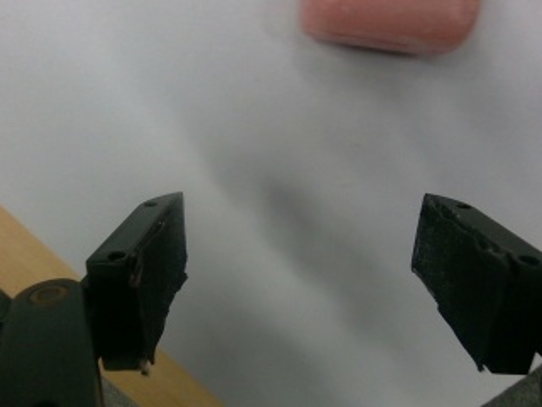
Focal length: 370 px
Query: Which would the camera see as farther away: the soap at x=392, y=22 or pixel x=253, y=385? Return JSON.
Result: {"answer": "pixel x=253, y=385"}
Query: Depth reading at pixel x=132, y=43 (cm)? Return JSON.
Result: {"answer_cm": 13.5}
